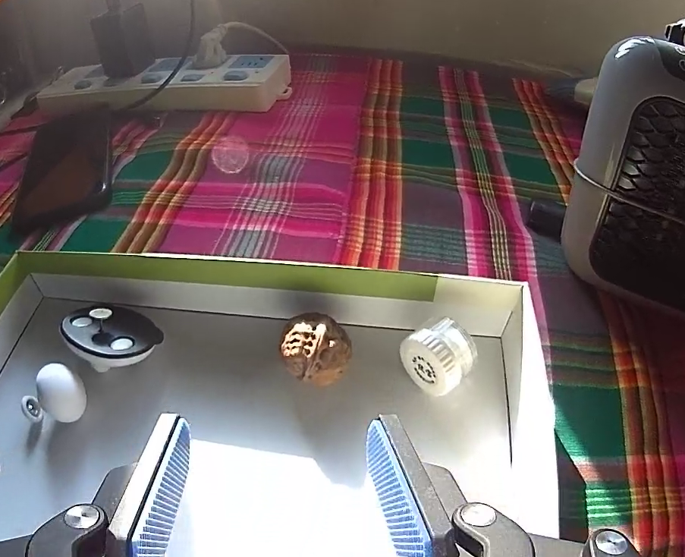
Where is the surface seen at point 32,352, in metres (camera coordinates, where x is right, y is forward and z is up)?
(-0.151, 0.191, -0.035)

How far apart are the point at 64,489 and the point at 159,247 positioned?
141mm

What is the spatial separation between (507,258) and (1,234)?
32.3cm

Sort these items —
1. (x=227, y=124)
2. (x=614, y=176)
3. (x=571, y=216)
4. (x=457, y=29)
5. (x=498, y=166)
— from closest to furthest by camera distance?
(x=614, y=176), (x=571, y=216), (x=498, y=166), (x=227, y=124), (x=457, y=29)

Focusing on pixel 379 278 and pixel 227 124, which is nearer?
pixel 379 278

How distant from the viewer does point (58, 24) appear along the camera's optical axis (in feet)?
1.481

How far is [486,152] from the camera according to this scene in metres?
0.321

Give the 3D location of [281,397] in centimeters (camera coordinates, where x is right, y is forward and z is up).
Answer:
(-2.4, 18.2, -4.8)

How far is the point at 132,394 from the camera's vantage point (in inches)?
7.07

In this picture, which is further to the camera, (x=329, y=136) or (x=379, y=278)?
(x=329, y=136)

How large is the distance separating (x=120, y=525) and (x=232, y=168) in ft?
0.845

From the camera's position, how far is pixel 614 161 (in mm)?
177

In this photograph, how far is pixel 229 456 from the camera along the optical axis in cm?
16.3

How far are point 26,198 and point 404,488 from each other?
313 millimetres

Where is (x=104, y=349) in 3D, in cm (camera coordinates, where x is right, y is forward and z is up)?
(-9.5, 16.8, -2.8)

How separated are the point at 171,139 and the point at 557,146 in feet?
0.988

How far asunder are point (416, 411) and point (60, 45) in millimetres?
605

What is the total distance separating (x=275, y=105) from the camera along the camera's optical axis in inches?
14.45

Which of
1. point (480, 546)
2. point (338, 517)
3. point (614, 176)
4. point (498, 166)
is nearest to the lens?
point (480, 546)

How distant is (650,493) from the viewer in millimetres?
150

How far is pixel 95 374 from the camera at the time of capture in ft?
0.608

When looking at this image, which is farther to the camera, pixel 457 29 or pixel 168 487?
pixel 457 29

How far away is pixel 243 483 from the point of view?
0.512ft
